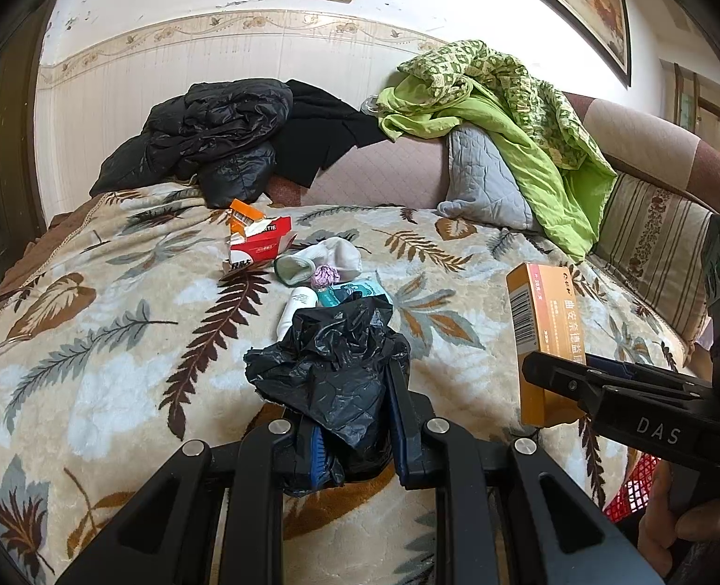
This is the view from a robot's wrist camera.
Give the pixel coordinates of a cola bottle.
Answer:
I can't find the cola bottle in this picture.
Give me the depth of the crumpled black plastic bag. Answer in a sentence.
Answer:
The camera is 10.8 centimeters from the crumpled black plastic bag.
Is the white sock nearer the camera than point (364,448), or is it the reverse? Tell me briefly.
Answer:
Looks like point (364,448).
